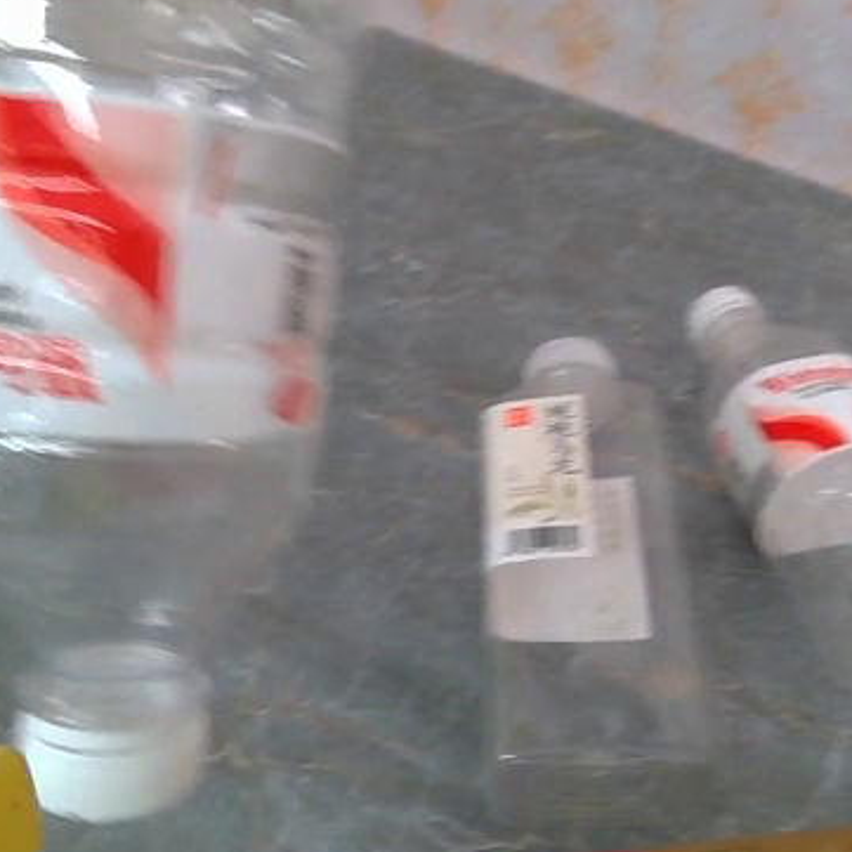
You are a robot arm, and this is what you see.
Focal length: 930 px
The side of the gripper that the bottle at (598, 723) is on is the right.
The axial distance from the jaws to the bottle at (598, 723) is 17.5 cm.
